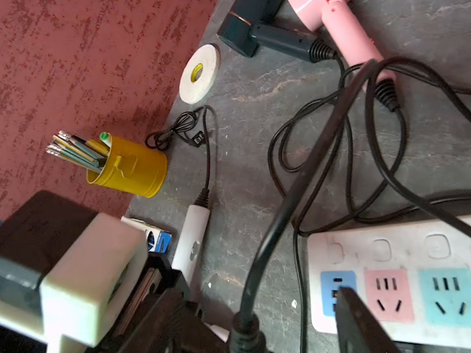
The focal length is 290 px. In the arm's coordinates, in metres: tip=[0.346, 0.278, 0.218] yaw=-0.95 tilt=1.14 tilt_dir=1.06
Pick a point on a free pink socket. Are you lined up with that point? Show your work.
Free pink socket: pixel (388, 285)
Going straight down, the gripper lands at: (422, 311)
Error right in the picture ~ -0.021 m
Error up in the picture ~ 0.017 m
Picture right, in the arm's axes = (cos(yaw), sin(yaw)) = (cos(-0.95), sin(-0.95)) = (0.582, -0.813)
Picture up, in the arm's axes = (-sin(yaw), cos(yaw)) = (0.813, 0.582)
Move = error right * picture right + error up * picture up = -0.021 * (0.582, -0.813) + 0.017 * (0.813, 0.582) = (0.002, 0.027) m
Target = tip + move = (0.346, 0.278) + (0.002, 0.027) = (0.348, 0.305) m
Distance to move = sqrt(0.002**2 + 0.027**2) = 0.027 m
Lined up (within 0.02 m)? 0.027 >= 0.02, so no
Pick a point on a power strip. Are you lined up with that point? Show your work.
Power strip: pixel (422, 257)
Going straight down, the gripper lands at: (422, 311)
Error right in the picture ~ 0.009 m
Error up in the picture ~ 0.034 m
Picture right, in the arm's axes = (cos(yaw), sin(yaw)) = (cos(-0.95), sin(-0.95)) = (0.582, -0.813)
Picture up, in the arm's axes = (-sin(yaw), cos(yaw)) = (0.813, 0.582)
Move = error right * picture right + error up * picture up = 0.009 * (0.582, -0.813) + 0.034 * (0.813, 0.582) = (0.033, 0.012) m
Target = tip + move = (0.346, 0.278) + (0.033, 0.012) = (0.379, 0.290) m
Distance to move = sqrt(0.033**2 + 0.012**2) = 0.035 m
Lined up (within 0.02 m)? 0.035 >= 0.02, so no
